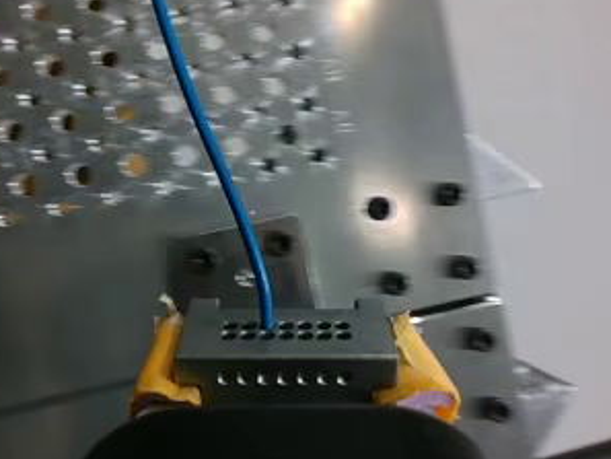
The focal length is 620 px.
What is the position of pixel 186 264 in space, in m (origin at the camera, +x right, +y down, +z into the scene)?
(-0.045, 0.013, 0.234)

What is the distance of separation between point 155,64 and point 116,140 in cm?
3.2

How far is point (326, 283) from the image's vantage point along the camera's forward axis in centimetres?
24.5

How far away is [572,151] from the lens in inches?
11.50

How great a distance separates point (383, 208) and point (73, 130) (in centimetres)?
12.2

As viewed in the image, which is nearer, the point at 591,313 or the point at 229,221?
the point at 229,221

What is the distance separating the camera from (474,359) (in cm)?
25.6

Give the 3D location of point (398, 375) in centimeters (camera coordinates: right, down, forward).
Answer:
(1.8, 2.8, 12.1)

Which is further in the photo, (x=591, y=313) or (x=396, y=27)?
(x=591, y=313)

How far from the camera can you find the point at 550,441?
1.006 feet

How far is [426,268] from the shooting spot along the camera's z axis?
253 mm

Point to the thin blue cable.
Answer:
[210,151]

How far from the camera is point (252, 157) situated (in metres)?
0.24

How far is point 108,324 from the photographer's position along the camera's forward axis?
23.1cm

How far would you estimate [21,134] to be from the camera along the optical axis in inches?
8.84

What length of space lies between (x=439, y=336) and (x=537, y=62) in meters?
0.13

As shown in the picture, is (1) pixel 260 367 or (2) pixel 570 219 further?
(2) pixel 570 219

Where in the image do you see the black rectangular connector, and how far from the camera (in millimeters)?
[280, 346], 122 millimeters

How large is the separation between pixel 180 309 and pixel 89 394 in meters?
0.05
